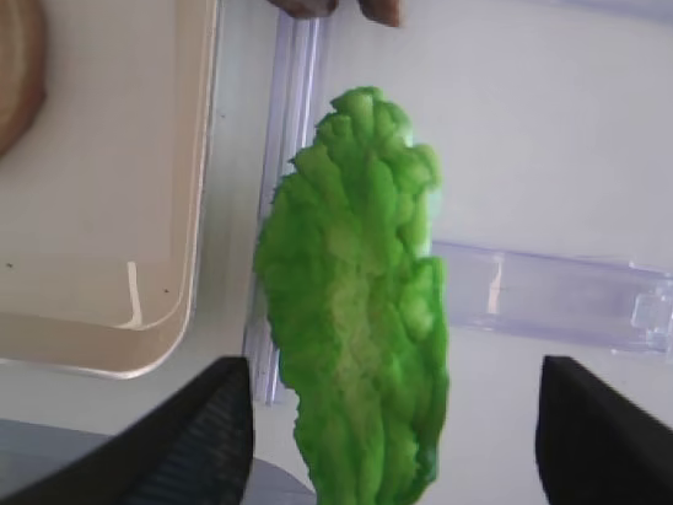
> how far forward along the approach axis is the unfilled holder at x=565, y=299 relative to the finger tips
Roughly 11.6 cm.
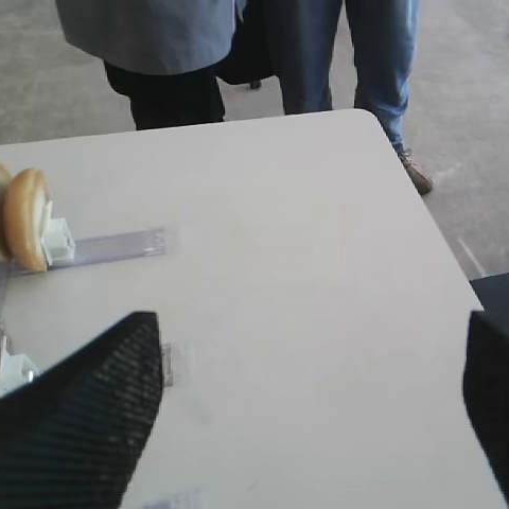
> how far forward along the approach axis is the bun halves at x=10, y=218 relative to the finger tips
Roughly 32.3 cm.
